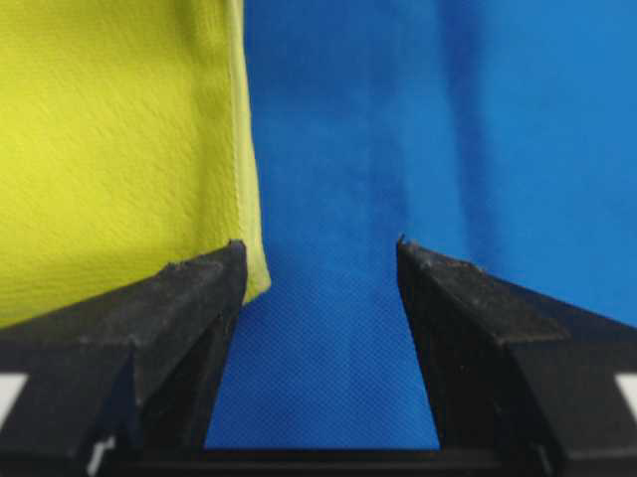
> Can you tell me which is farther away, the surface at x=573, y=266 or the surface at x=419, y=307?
That would be the surface at x=573, y=266.
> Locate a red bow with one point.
This image doesn't seem to have a red bow in it.
